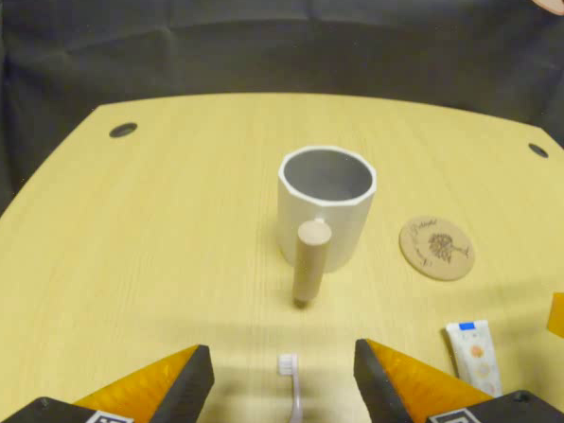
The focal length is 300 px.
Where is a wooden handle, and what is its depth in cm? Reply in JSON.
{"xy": [310, 259], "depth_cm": 23.2}
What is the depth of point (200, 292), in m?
0.309
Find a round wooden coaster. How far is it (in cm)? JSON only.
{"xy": [437, 248], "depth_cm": 35.2}
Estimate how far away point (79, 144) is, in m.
0.544
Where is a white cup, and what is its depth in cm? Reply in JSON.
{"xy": [326, 204], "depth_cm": 25.8}
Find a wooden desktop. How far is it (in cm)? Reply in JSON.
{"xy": [125, 252], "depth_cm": 34.4}
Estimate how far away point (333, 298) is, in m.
0.309
